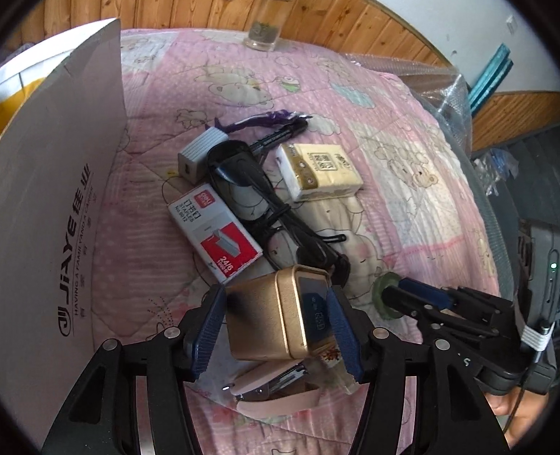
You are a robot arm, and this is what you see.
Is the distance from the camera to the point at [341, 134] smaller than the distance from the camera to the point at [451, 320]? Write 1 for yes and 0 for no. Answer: 0
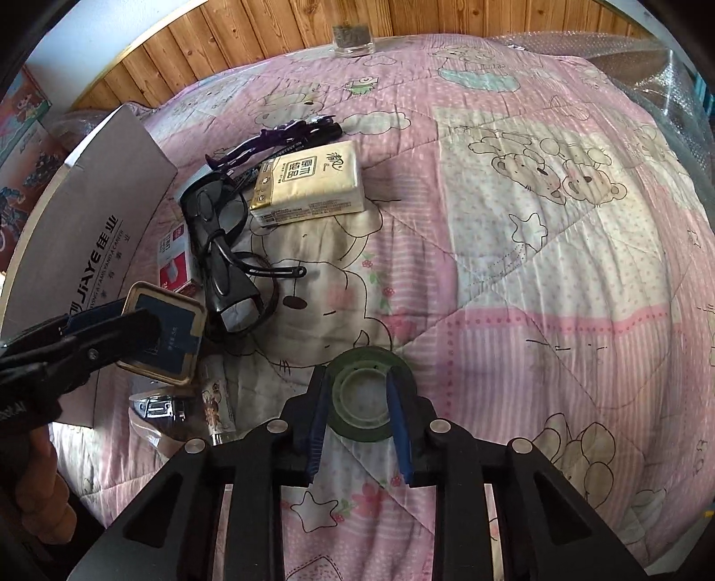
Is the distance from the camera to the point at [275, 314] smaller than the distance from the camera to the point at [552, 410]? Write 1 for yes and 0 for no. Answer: 0
